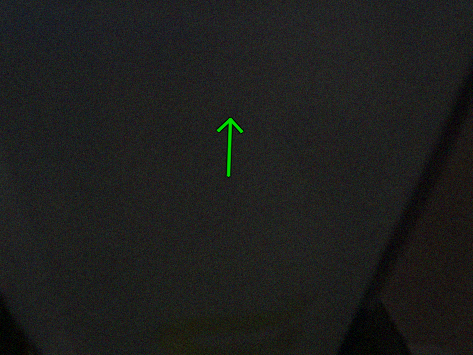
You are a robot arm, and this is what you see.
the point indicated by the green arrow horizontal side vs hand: Right
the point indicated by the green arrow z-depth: 14.3 cm
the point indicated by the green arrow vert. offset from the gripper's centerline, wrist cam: 6.2 cm up
